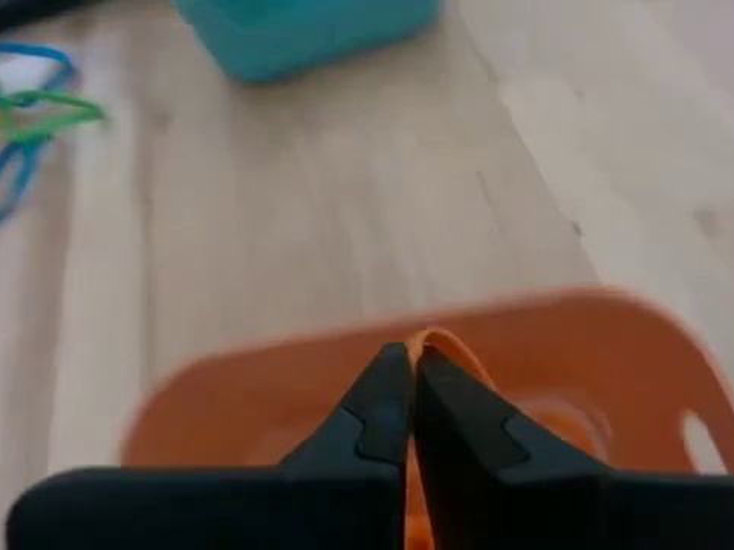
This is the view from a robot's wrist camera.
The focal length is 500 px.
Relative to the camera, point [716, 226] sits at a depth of 20 cm.
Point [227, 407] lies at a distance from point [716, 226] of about 20 cm.
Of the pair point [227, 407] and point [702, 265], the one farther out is point [702, 265].
